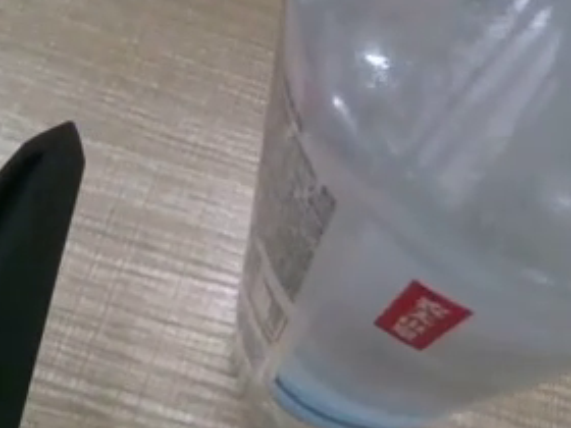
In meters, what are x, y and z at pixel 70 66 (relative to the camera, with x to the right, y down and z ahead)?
(-0.074, -0.051, 0.227)

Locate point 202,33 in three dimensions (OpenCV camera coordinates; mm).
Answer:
(-30, -65, 237)

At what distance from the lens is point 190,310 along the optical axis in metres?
0.202

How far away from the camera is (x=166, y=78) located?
22.9 centimetres

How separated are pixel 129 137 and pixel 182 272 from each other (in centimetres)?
5.0

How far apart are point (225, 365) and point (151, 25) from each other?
0.402 ft

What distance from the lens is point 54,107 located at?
22.0 centimetres

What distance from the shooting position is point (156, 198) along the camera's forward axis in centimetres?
21.3

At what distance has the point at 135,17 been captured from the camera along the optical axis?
9.31 inches

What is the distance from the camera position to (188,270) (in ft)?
0.675

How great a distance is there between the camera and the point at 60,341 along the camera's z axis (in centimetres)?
19.5

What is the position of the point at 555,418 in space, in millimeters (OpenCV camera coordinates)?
(82, 62, 205)

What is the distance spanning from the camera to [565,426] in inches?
8.04

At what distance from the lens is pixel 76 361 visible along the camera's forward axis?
0.634 ft
